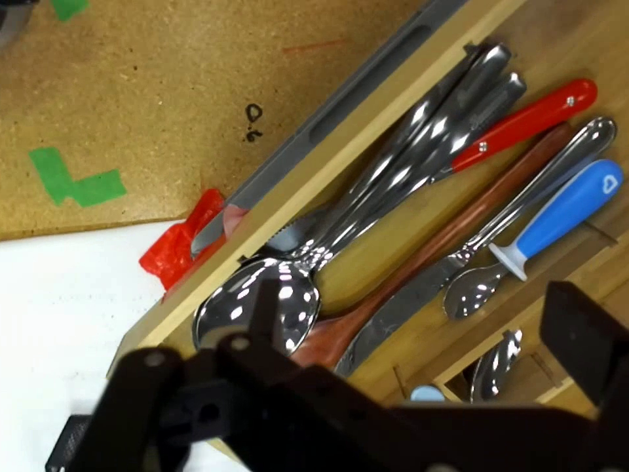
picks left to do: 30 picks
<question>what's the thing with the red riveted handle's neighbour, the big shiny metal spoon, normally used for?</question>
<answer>It's normally used for serving or scooping food.</answer>
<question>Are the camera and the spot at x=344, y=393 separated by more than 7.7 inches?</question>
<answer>No.</answer>
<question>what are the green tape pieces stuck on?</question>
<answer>the brown board surface</answer>
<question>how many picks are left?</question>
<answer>30 picks</answer>
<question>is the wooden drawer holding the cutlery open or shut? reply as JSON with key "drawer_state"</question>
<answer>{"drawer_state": "open"}</answer>
